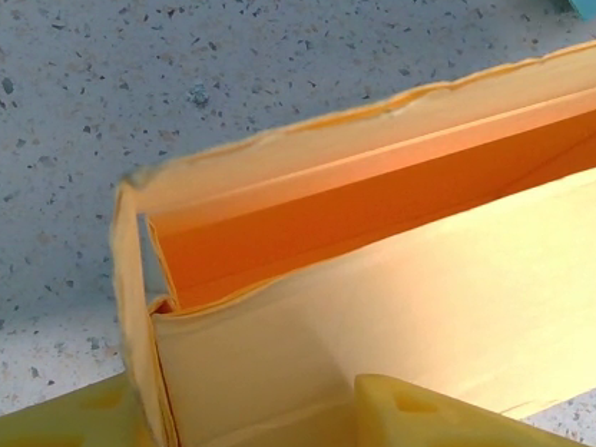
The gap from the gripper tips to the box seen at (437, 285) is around 3.7 cm.
